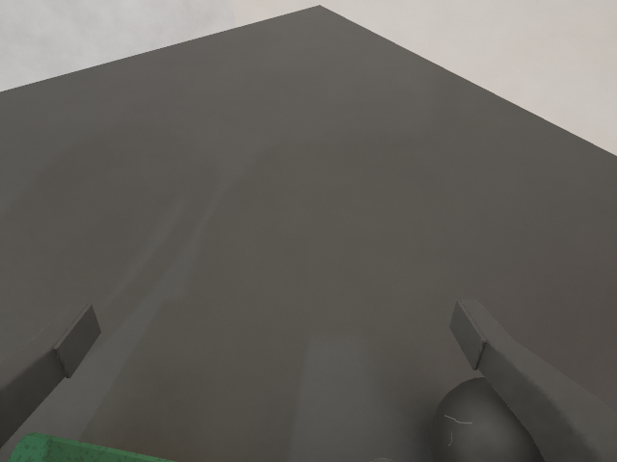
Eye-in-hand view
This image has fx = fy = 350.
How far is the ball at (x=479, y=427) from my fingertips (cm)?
Estimated at 6.0 centimeters.
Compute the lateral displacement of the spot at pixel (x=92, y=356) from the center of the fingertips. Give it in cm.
7.2 centimeters left, approximately.
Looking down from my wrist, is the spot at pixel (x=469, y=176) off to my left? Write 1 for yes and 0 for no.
0
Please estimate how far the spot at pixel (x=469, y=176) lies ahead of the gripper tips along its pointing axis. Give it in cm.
Close to 10.5 centimeters.
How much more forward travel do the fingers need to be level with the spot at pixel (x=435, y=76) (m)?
0.207 meters more.
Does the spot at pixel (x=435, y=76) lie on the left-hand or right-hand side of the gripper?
For the spot at pixel (x=435, y=76), it's right.
